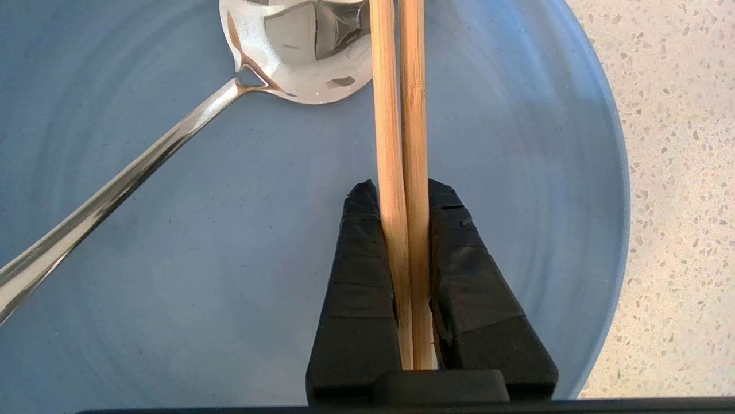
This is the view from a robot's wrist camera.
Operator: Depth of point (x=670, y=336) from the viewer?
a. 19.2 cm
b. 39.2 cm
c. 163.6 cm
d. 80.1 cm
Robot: a
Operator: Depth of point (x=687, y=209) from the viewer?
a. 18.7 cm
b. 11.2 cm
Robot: a
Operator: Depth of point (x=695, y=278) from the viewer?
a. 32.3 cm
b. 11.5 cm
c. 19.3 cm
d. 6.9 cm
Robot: c
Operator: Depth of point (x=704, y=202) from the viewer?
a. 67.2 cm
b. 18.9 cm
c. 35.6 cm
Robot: b
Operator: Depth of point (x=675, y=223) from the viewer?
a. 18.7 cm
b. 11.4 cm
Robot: a
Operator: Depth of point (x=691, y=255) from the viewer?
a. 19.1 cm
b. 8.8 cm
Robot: a
